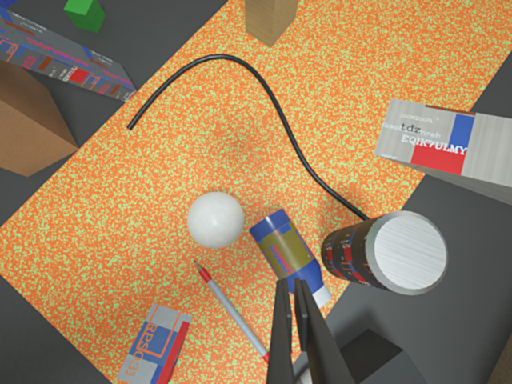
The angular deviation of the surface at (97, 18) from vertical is 0°.
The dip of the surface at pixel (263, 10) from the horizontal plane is 90°.
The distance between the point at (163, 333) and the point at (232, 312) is 69 mm.
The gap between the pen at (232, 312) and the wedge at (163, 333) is 31 mm.
